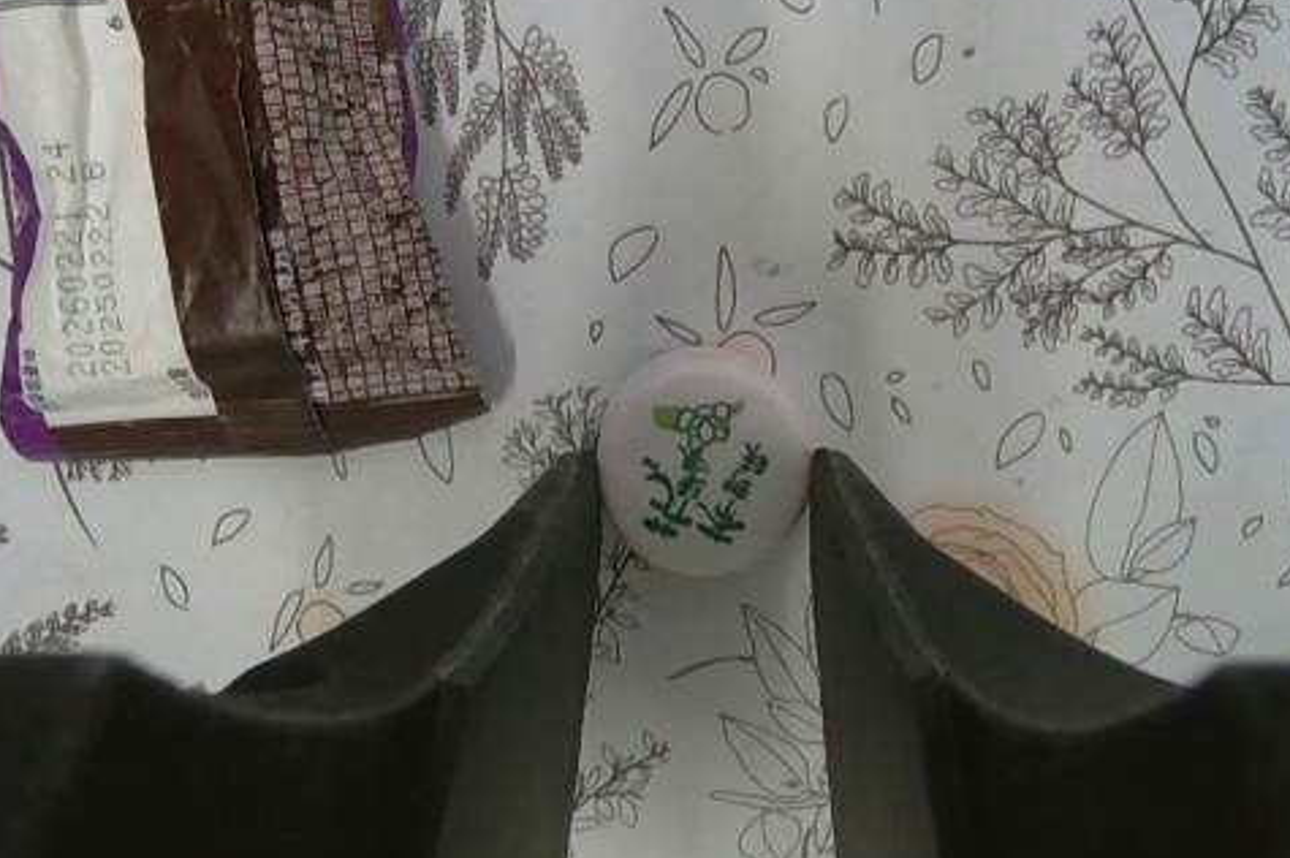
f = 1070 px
<question>Suppose the brown snack wrapper is pushed on its right side, camera view. Does it slide toward the whitish-green cap @ (707, 460)?
(A) no (B) yes</question>
<answer>A</answer>
<question>If this photo were flipped upside down, would the brown snack wrapper appear below the whitish-green cap @ (707, 460)?
(A) yes (B) no</question>
<answer>A</answer>
<question>Moving sideways at a steady speed, the brown snack wrapper would exit the picture slowest by heading which way, right or left?
(A) right (B) left</question>
<answer>A</answer>
